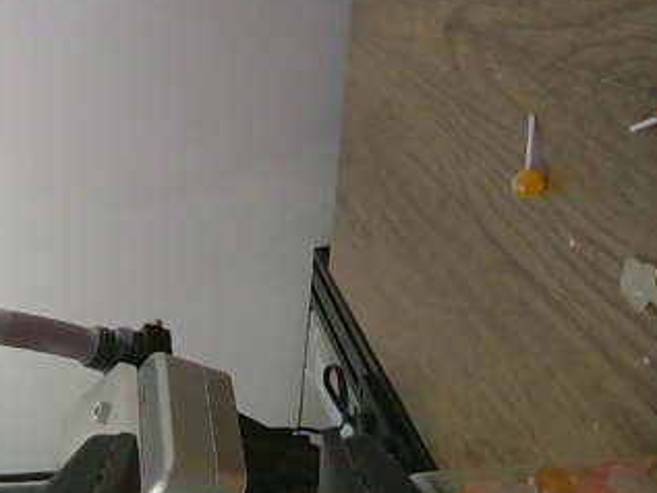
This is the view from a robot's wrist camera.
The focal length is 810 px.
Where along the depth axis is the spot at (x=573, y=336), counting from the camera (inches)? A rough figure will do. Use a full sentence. From the lens, the spot at (x=573, y=336) is about 16 in away.
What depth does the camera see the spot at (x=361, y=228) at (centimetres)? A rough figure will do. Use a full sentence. Measured from the camera, the spot at (x=361, y=228) is 72 cm away.
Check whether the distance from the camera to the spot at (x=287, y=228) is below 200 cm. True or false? true
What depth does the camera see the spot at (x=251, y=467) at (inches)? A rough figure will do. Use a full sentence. The z-distance from the camera to the spot at (x=251, y=467) is 12 in.
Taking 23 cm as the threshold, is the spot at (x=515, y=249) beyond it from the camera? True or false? true
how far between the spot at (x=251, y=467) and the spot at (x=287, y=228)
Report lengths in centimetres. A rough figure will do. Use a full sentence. The segment joining the spot at (x=251, y=467) and the spot at (x=287, y=228) has a length of 56 cm.
